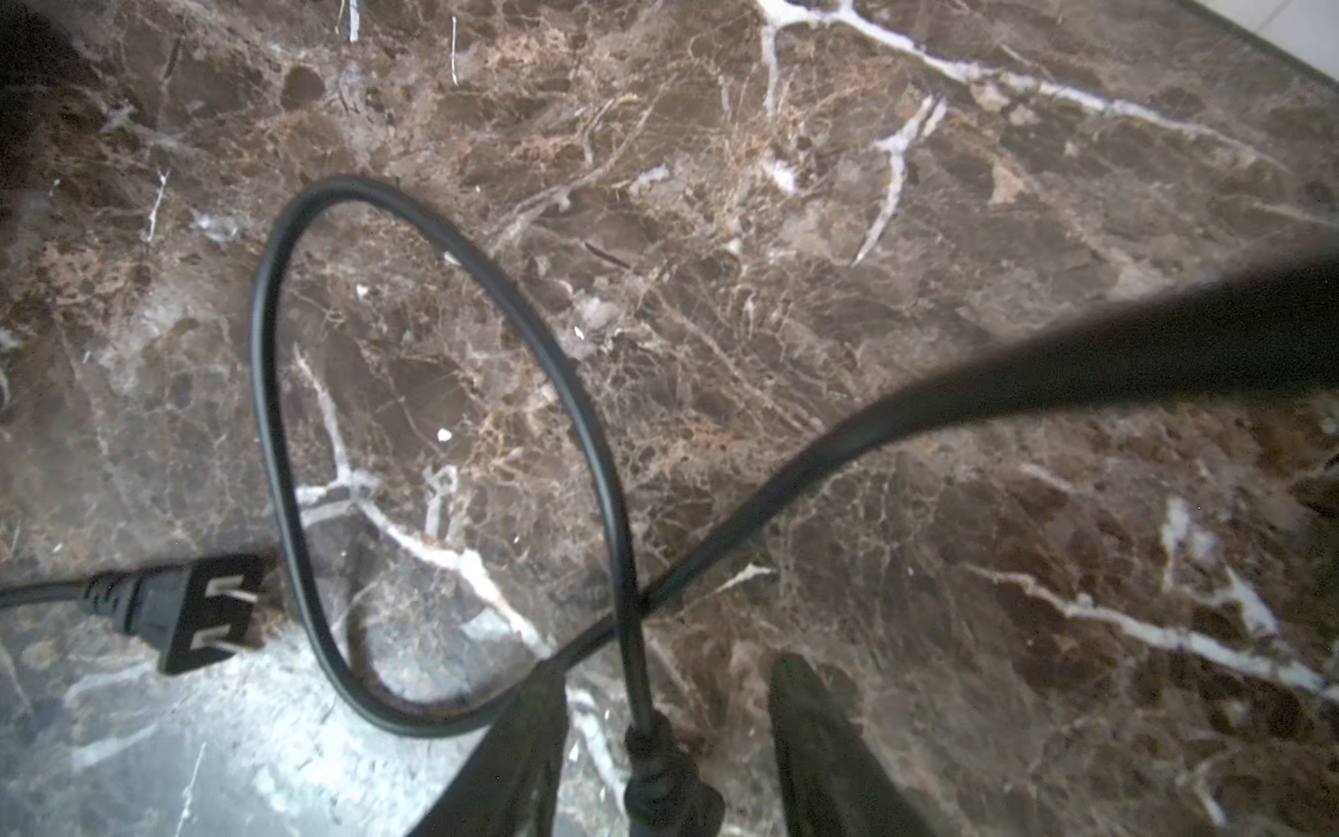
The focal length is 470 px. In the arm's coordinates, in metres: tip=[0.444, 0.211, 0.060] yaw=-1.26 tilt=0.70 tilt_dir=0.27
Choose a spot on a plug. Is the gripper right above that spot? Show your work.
Plug: at (183, 605)
Going straight down, the gripper lands at: (664, 637)
Error right in the picture ≈ -0.125 m
Error up in the picture ≈ 0.010 m
Picture right, in the arm's axes = (cos(yaw), sin(yaw)) = (cos(-1.26), sin(-1.26)) = (0.306, -0.952)
Picture up, in the arm's axes = (-sin(yaw), cos(yaw)) = (0.952, 0.306)
Move = error right × picture right + error up × picture up = -0.125 × (0.306, -0.952) + 0.010 × (0.952, 0.306) = (-0.029, 0.122) m
Target = tip + move = (0.444, 0.211) + (-0.029, 0.122) = (0.415, 0.333) m
Length of the move = √((-0.029)² + 0.122²) = 0.125 m
Lined up (within 0.02 m)? 0.125 ≥ 0.02, so no
